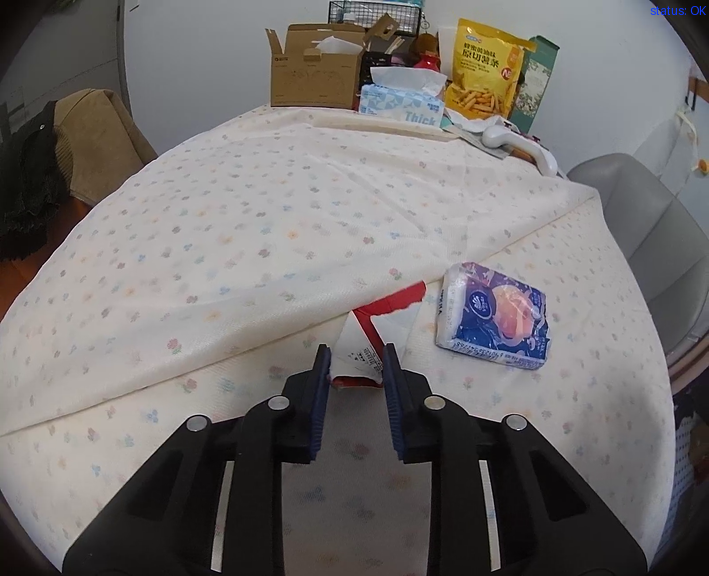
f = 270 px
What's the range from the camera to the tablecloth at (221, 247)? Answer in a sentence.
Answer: Looking through the camera, the tablecloth at (221, 247) is about 17.5 centimetres away.
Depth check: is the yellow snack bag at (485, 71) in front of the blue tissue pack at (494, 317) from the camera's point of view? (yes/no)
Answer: No.
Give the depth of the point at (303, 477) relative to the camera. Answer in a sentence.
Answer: The photo places the point at (303, 477) at a depth of 9.6 centimetres.
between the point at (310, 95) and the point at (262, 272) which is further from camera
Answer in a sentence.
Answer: Between the point at (310, 95) and the point at (262, 272), the more distant from the lens is the point at (310, 95).
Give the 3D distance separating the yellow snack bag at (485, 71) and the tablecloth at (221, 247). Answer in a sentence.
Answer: A string stretched from the yellow snack bag at (485, 71) to the tablecloth at (221, 247) would measure 71.6 centimetres.
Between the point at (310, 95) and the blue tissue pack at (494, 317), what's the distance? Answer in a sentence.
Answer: The distance separating the point at (310, 95) and the blue tissue pack at (494, 317) is roughly 47.7 centimetres.
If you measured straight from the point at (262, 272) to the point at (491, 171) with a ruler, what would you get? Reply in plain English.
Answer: Straight-line distance, the point at (262, 272) to the point at (491, 171): 29.4 centimetres.
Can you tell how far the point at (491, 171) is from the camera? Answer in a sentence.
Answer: The point at (491, 171) appears at a camera distance of 29.0 centimetres.
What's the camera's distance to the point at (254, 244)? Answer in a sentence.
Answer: The estimated depth of the point at (254, 244) from the camera is 18.0 centimetres.
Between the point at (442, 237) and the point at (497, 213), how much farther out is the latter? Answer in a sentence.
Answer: The camera's distance to the point at (497, 213) is greater than its distance to the point at (442, 237) by 3.5 centimetres.
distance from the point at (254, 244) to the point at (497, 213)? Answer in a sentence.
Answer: As the crow flies, the point at (254, 244) to the point at (497, 213) is 22.5 centimetres.
